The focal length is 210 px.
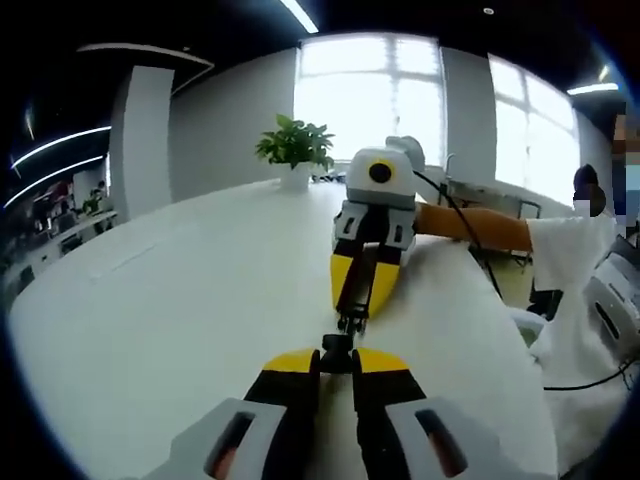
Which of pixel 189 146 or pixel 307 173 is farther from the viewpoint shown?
pixel 189 146

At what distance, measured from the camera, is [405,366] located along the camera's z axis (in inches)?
3.16

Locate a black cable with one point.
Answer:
(463, 217)

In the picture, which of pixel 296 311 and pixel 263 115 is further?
pixel 263 115

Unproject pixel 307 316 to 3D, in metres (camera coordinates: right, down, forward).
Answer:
(-0.019, 0.057, 0.180)

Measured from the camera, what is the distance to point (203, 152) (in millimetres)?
2503

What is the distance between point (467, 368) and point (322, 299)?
14.6 cm

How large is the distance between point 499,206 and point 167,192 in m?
4.115

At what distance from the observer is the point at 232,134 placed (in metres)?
2.297

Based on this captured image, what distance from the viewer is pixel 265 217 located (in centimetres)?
48.7

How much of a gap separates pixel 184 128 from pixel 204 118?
0.523 meters

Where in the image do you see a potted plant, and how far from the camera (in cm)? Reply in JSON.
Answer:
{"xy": [296, 150], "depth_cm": 85.2}

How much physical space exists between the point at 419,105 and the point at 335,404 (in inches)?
100.90

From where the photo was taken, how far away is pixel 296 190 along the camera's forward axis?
0.916m

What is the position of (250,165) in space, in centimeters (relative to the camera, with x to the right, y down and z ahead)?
(-100.9, -110.9, 242.2)

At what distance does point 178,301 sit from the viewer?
186 mm

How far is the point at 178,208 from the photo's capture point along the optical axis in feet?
2.319

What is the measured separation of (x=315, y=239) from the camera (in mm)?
350

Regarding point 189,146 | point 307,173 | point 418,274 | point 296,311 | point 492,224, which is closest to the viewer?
point 296,311
